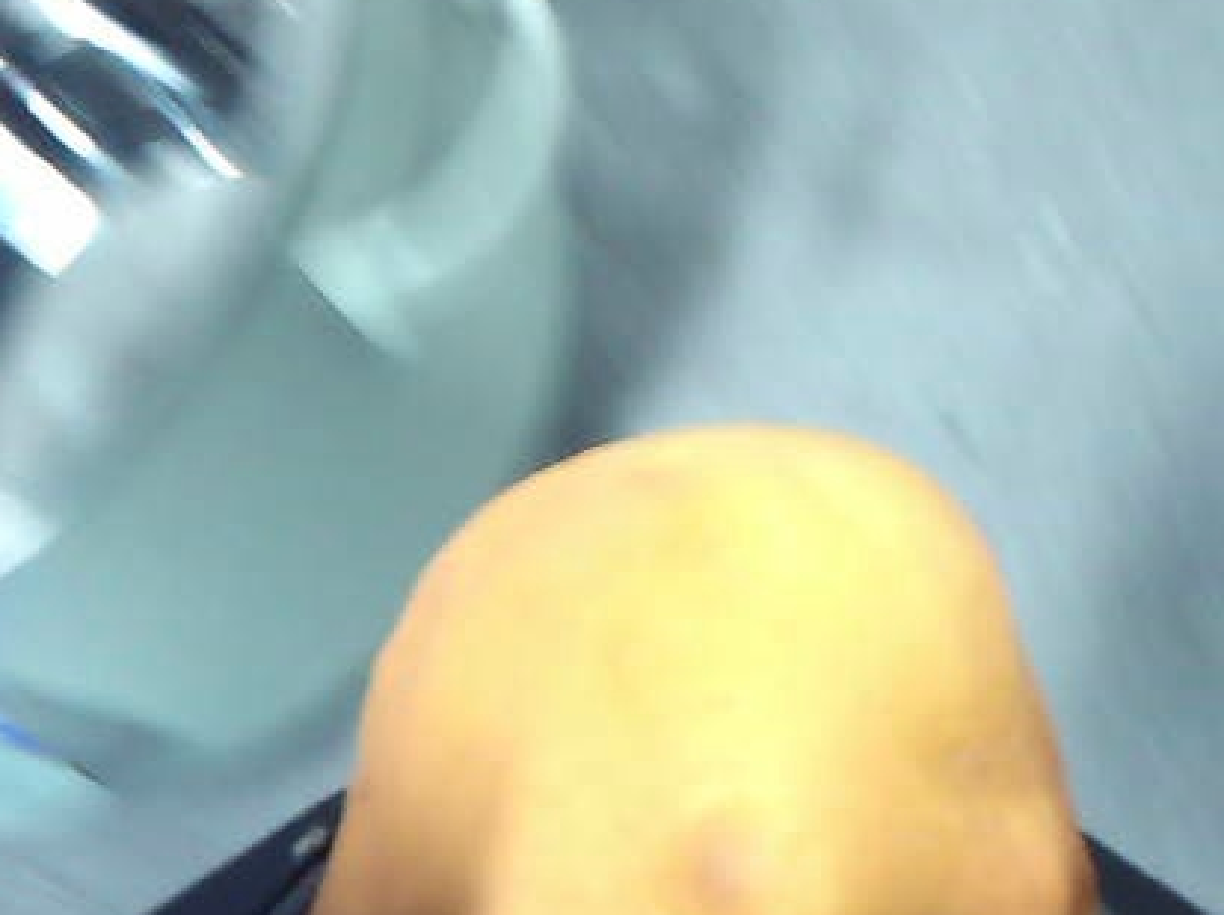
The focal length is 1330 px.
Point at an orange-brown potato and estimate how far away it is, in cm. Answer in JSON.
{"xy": [709, 869], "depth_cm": 7.7}
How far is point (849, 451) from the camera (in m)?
0.102
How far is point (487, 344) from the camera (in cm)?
28.9
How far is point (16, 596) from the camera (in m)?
0.230
